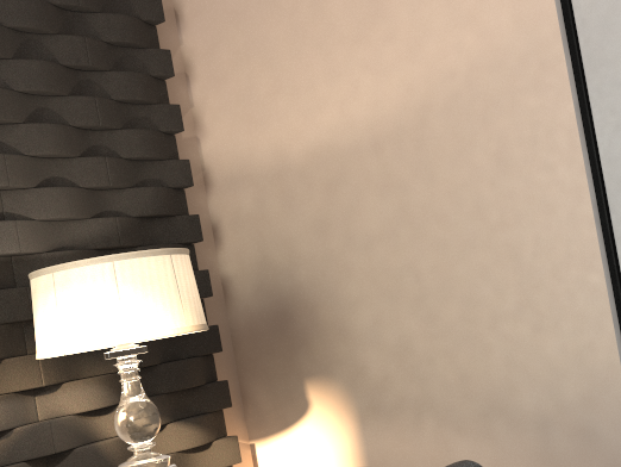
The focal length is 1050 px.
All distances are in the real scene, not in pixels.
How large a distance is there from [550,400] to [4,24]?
79.3 inches

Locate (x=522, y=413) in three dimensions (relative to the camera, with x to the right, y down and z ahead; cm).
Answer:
(66, 56, 319)

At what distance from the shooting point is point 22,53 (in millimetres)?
3303

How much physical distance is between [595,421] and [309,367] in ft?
3.48

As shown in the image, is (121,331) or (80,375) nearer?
(121,331)

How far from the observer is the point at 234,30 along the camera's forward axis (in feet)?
12.6

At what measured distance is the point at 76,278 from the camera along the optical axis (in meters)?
2.66

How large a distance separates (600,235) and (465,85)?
24.9 inches

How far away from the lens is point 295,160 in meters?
3.69

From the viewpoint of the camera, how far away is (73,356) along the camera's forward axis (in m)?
3.22

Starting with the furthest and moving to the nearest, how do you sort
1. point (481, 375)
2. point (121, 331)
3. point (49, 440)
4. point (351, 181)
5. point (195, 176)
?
point (195, 176) → point (351, 181) → point (481, 375) → point (49, 440) → point (121, 331)

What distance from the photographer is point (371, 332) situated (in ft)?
11.6

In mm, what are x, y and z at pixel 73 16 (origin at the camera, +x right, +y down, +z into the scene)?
(-779, -712, 3519)

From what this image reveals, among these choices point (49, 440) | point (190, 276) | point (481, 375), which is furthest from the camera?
point (481, 375)

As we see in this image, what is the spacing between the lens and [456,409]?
3.33 m

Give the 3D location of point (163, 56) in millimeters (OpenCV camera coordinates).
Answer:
(-519, -625, 3777)

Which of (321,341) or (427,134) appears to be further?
(321,341)

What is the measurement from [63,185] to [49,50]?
0.43 metres

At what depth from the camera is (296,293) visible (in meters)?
3.71

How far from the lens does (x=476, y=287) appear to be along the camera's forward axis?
3274 millimetres

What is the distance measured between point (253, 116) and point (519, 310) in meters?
1.23

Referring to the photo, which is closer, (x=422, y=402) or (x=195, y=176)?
(x=422, y=402)

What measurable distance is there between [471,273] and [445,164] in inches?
13.9
